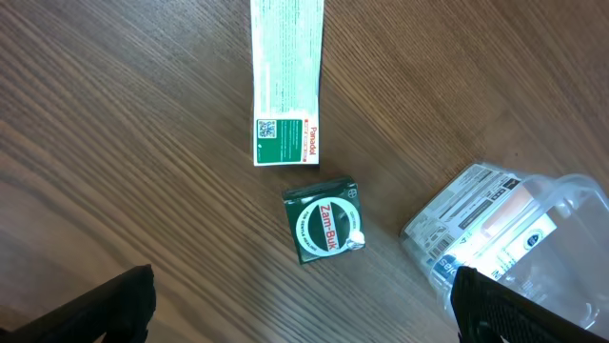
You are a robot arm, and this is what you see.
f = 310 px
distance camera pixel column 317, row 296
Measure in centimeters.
30.9 centimeters.
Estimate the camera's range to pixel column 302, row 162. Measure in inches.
9.5 inches.
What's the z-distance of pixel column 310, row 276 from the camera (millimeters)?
301 millimeters.
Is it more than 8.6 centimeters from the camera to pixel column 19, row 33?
Yes.
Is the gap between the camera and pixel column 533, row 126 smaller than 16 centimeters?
No.
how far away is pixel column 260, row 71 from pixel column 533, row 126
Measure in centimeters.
26.6 centimeters.
